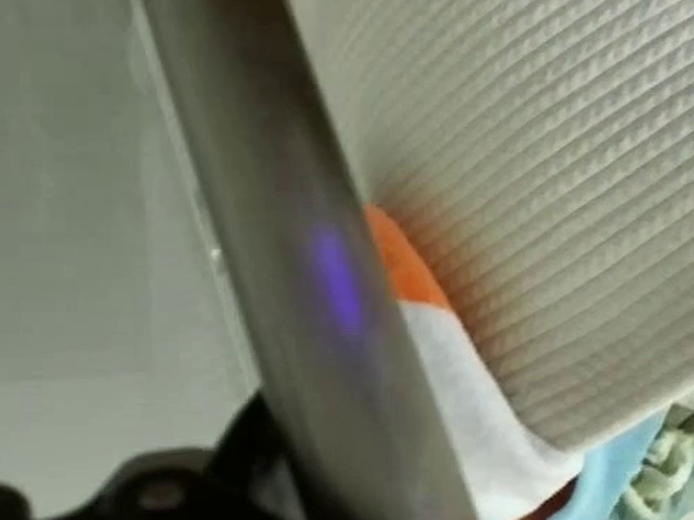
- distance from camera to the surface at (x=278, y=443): 12.4cm
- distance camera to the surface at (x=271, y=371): 12.4cm
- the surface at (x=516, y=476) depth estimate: 43.6cm
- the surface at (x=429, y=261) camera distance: 46.4cm
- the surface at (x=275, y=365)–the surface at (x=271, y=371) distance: 0.1cm
